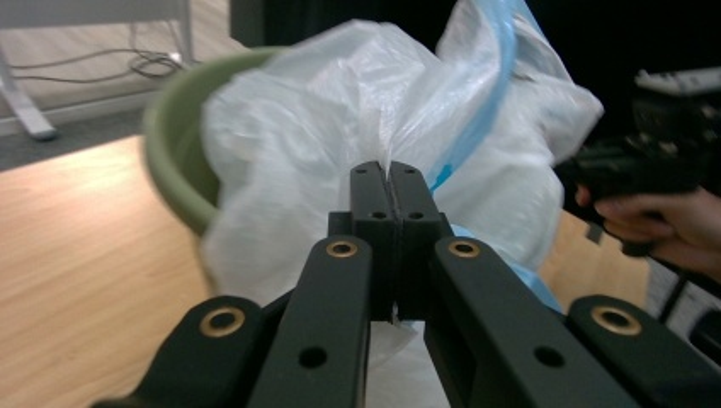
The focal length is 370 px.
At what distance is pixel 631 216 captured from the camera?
311 millimetres

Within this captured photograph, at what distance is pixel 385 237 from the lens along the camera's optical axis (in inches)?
3.37

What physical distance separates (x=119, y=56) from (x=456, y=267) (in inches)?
91.75

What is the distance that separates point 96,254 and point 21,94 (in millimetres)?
1605

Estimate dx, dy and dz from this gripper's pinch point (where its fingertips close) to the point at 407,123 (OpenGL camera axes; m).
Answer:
(0.014, 0.027, -0.039)

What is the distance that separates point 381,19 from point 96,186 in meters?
1.32

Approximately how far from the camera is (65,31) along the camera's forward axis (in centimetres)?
196.1

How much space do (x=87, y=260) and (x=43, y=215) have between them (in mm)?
78

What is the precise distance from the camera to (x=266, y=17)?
1705 mm

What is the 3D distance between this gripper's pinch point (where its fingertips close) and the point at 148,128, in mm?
116

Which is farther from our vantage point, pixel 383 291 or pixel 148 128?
pixel 148 128

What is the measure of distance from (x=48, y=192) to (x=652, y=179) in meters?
0.55

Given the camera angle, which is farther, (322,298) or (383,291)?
(383,291)

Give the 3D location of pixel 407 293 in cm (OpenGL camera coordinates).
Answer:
(1.1, -2.2, -9.0)

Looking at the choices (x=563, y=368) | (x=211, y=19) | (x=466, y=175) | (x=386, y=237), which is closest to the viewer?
(x=563, y=368)

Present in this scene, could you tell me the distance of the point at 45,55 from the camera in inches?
68.42

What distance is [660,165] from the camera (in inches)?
11.09

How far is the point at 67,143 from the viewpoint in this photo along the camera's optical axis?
4.379ft

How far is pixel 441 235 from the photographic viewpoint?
0.09 meters

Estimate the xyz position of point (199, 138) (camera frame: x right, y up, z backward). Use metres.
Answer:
(-0.097, 0.040, -0.222)

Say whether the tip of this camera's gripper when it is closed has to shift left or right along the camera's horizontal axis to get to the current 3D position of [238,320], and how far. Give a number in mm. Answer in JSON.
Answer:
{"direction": "left", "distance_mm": 25}

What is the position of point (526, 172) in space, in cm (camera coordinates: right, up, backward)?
(6.7, 1.3, -14.8)

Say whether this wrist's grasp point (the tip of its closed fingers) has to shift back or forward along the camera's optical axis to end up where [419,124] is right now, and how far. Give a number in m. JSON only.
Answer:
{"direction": "forward", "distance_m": 0.036}

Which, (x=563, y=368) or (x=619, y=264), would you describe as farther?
(x=619, y=264)

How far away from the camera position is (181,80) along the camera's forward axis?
0.20 m

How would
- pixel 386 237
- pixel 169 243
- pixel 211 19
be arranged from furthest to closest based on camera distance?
1. pixel 211 19
2. pixel 169 243
3. pixel 386 237

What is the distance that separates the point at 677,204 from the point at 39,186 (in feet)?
1.93
